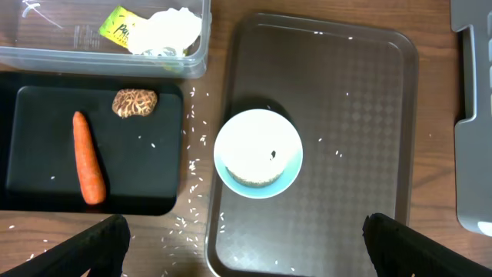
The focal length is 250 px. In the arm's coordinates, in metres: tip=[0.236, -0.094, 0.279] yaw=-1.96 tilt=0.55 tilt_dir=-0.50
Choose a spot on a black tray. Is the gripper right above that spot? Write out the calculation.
Black tray: pixel (41, 98)
Spot straight below the gripper: (234, 179)
Error right in the picture ≈ -0.291 m
Error up in the picture ≈ 0.116 m
Picture right, in the arm's axes = (cos(yaw), sin(yaw)) = (cos(-1.96), sin(-1.96)) = (-0.379, -0.925)
Picture up, in the arm's axes = (-sin(yaw), cos(yaw)) = (0.925, -0.379)
Move = error right × picture right + error up × picture up = -0.291 × (-0.379, -0.925) + 0.116 × (0.925, -0.379) = (0.218, 0.225) m
Target = tip + move = (0.236, -0.094) + (0.218, 0.225) = (0.454, 0.131) m
Distance to move = √(0.218² + 0.225²) = 0.313 m
Lined up (within 0.02 m)? 0.313 ≥ 0.02, so no
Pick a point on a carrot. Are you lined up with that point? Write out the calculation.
Carrot: pixel (93, 188)
Spot straight below the gripper: (234, 179)
Error right in the picture ≈ -0.194 m
Error up in the picture ≈ -0.014 m
Picture right, in the arm's axes = (cos(yaw), sin(yaw)) = (cos(-1.96), sin(-1.96)) = (-0.379, -0.925)
Picture up, in the arm's axes = (-sin(yaw), cos(yaw)) = (0.925, -0.379)
Move = error right × picture right + error up × picture up = -0.194 × (-0.379, -0.925) + (-0.014) × (0.925, -0.379) = (0.061, 0.185) m
Target = tip + move = (0.236, -0.094) + (0.061, 0.185) = (0.297, 0.091) m
Distance to move = √(0.061² + 0.185²) = 0.195 m
Lined up (within 0.02 m)? 0.195 ≥ 0.02, so no
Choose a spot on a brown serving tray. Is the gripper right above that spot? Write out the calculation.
Brown serving tray: pixel (324, 71)
Spot straight below the gripper: (234, 179)
Error right in the picture ≈ 0.141 m
Error up in the picture ≈ 0.168 m
Picture right, in the arm's axes = (cos(yaw), sin(yaw)) = (cos(-1.96), sin(-1.96)) = (-0.379, -0.925)
Picture up, in the arm's axes = (-sin(yaw), cos(yaw)) = (0.925, -0.379)
Move = error right × picture right + error up × picture up = 0.141 × (-0.379, -0.925) + 0.168 × (0.925, -0.379) = (0.102, -0.194) m
Target = tip + move = (0.236, -0.094) + (0.102, -0.194) = (0.338, -0.288) m
Distance to move = √(0.102² + (-0.194)²) = 0.219 m
Lined up (within 0.02 m)? 0.219 ≥ 0.02, so no
